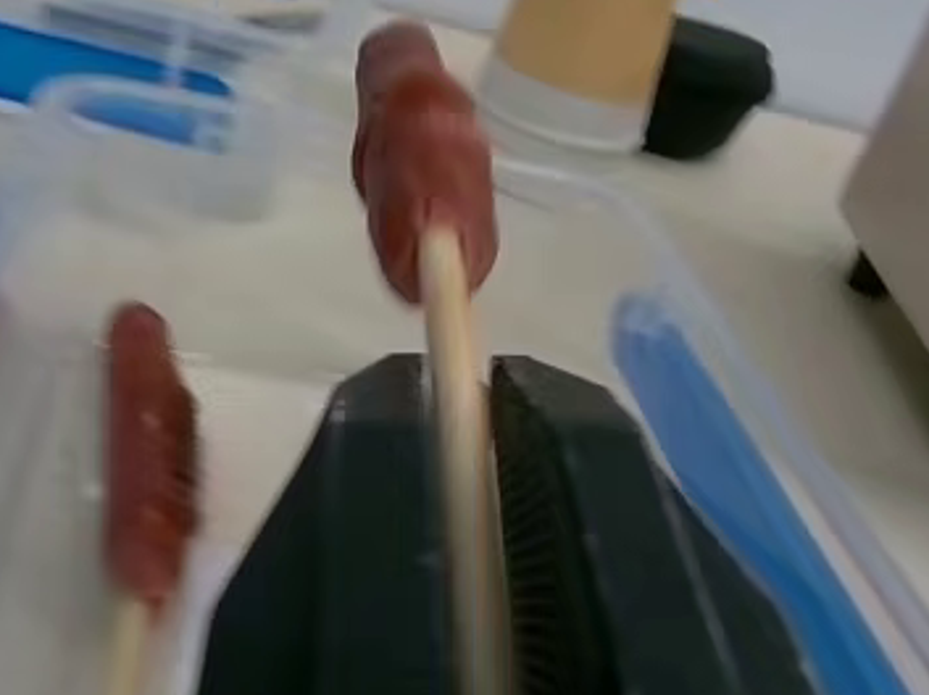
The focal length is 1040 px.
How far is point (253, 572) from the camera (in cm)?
6.8
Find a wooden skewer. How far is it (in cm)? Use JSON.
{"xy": [453, 380], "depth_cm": 9.3}
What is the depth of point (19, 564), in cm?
18.4
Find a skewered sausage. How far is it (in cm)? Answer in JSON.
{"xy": [425, 190], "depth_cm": 12.2}
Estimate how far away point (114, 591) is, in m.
0.184
